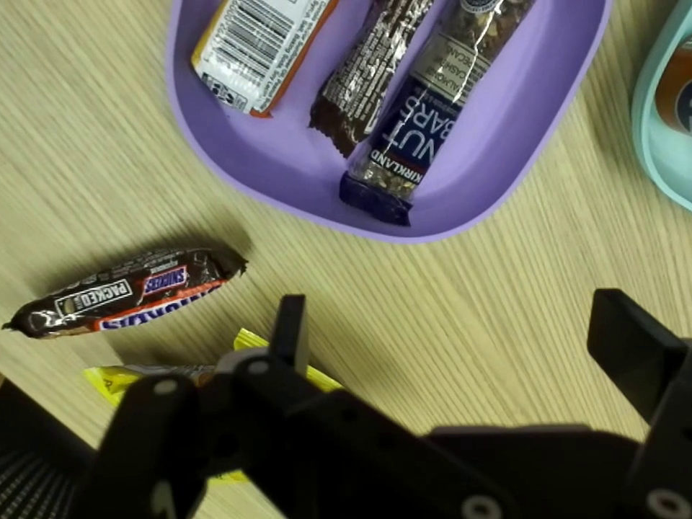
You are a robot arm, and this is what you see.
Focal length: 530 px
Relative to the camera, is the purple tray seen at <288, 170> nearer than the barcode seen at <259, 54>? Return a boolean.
false
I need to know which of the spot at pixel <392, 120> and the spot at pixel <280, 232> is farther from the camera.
spot at pixel <280, 232>
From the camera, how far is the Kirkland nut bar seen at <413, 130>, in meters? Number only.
0.256
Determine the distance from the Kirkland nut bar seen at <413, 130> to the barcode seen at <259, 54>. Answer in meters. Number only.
0.080
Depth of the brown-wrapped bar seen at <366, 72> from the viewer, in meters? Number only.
0.231
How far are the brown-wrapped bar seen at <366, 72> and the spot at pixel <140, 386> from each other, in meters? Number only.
0.172
